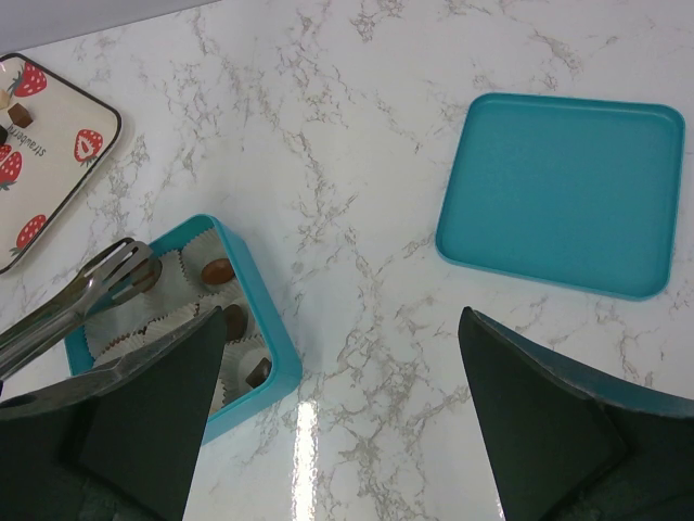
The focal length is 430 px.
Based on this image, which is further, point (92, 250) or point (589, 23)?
point (92, 250)

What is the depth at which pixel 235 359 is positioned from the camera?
38.5cm

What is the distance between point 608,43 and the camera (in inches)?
16.61

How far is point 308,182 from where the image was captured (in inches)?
18.06

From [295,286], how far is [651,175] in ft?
1.102

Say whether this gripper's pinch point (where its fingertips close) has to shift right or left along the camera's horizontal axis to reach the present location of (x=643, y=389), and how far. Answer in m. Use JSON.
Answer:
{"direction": "right", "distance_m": 0.058}

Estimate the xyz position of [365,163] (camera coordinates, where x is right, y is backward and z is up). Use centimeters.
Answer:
(2.2, -44.8, 10.3)

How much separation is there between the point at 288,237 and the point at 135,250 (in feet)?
0.482

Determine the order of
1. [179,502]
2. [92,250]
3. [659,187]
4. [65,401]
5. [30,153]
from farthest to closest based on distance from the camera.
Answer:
[30,153] → [92,250] → [659,187] → [179,502] → [65,401]

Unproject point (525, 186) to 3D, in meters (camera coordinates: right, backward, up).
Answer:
(0.168, -0.392, 0.070)

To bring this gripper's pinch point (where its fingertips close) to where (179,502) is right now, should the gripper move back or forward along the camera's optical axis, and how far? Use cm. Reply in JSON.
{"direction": "back", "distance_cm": 4.0}

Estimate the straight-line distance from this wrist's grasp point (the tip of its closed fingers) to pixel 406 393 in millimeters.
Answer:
234

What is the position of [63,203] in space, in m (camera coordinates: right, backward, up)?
(-0.352, -0.524, 0.072)

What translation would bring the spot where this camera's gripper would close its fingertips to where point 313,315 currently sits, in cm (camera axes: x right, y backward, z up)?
(-2.8, -25.5, -3.1)

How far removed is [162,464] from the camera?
10.0cm

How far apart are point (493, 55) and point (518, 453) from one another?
1.506 feet

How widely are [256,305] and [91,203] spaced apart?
0.320m

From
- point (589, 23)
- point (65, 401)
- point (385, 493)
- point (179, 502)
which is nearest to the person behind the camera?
point (65, 401)

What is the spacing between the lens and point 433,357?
0.362 metres

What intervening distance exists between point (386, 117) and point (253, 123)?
6.45 inches

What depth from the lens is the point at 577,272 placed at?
1.161 ft

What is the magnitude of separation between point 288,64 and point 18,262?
0.413 m

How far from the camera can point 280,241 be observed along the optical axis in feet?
1.450

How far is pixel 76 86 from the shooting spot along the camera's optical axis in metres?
0.604

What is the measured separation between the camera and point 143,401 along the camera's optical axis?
0.297 ft

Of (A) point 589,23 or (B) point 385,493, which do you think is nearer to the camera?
(B) point 385,493

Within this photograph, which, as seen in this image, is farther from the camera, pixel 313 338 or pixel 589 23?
pixel 589 23
